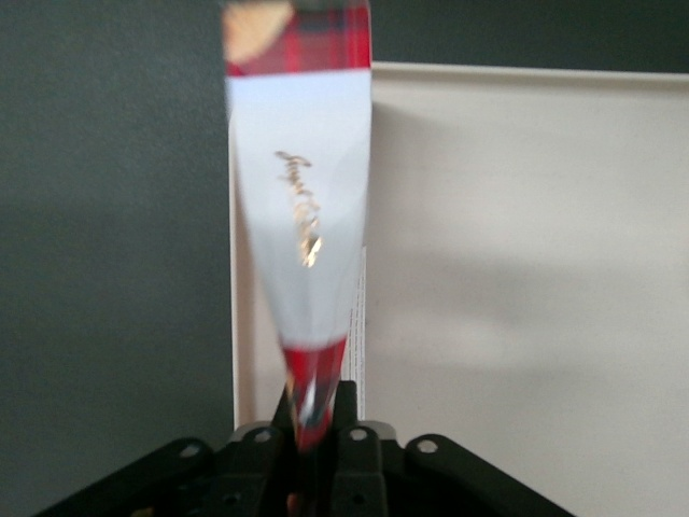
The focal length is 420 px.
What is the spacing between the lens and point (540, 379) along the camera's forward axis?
0.236 meters

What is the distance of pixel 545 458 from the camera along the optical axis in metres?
0.243

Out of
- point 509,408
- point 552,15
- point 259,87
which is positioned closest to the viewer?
point 259,87

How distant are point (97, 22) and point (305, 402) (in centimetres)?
21.6

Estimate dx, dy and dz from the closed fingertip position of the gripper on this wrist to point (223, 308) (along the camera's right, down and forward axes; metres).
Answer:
(-0.056, -0.028, 0.066)

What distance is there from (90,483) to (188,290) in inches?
5.26

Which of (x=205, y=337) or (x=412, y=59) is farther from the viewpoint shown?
(x=205, y=337)

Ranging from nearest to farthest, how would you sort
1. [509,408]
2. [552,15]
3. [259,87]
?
[259,87] → [552,15] → [509,408]

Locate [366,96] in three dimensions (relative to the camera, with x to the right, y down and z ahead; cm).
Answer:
(0.4, -3.7, 9.3)

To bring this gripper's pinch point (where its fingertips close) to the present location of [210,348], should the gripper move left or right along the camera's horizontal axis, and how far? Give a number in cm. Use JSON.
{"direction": "left", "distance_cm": 6.4}

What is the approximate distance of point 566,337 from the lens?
0.233 meters

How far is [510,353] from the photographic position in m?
0.234

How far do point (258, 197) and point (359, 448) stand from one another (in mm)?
68

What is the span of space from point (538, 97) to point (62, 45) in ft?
0.793

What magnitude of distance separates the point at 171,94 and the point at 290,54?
151 millimetres

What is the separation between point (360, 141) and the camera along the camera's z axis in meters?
0.093

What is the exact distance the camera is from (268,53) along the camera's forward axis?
0.089m

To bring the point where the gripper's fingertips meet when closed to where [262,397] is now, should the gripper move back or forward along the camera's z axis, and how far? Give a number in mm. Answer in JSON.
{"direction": "forward", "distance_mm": 71}

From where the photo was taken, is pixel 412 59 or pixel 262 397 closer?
pixel 412 59

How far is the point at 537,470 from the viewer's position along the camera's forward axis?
24.3 centimetres

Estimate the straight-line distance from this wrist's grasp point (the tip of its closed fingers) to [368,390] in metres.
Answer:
0.078

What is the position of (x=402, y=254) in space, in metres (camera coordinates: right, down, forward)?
(0.029, -0.005, 0.225)

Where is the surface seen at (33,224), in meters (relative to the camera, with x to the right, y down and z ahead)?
(-0.167, -0.021, 0.221)

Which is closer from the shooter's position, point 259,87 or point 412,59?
point 259,87

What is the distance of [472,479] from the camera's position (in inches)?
3.75

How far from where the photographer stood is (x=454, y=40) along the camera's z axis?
0.685 feet

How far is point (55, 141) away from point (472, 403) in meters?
0.265
